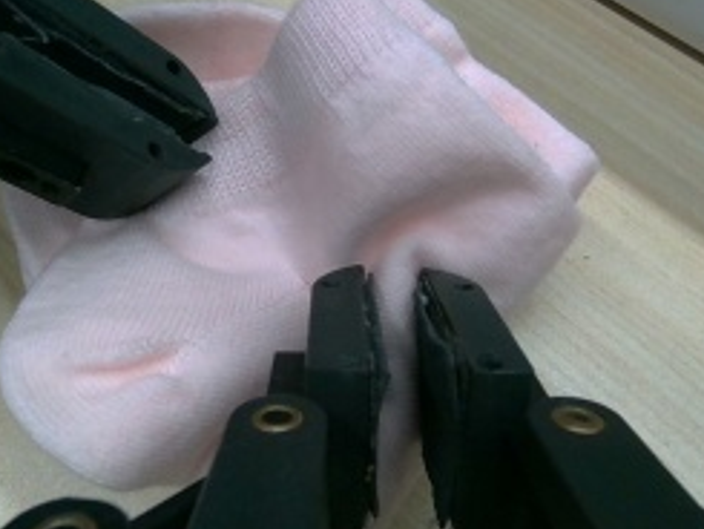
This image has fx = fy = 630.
Depth reading at point (515, 21)?
1: 8.7 centimeters 2: 16.1 centimeters
=> 2
Which sits closer to the camera, point (257, 12) or point (277, 323), in this frame?
1: point (257, 12) 2: point (277, 323)
=> 2
Estimate the distance from the camera to the socks near (306, 199).
1: 4.5 centimeters 2: 9.7 centimeters
=> 2
